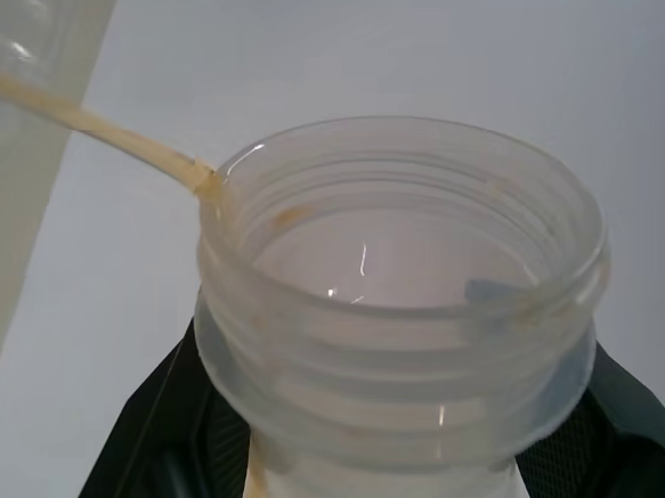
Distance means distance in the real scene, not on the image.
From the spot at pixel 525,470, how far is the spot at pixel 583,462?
A string stretched from the spot at pixel 525,470 to the spot at pixel 583,462 would measure 0.010 m.
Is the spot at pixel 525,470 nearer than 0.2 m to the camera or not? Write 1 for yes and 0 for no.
1
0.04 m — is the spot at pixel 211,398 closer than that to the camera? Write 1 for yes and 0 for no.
0
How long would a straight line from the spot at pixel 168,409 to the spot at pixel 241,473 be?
Taking depth into account, the spot at pixel 168,409 and the spot at pixel 241,473 are 0.019 m apart.
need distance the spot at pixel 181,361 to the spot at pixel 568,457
The spot at pixel 181,361 and the spot at pixel 568,457 are 0.059 m apart.
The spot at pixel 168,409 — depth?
Relative to the camera, the spot at pixel 168,409 sits at a depth of 0.061 m.
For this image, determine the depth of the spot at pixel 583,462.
The spot at pixel 583,462 lies at roughly 0.063 m from the camera.
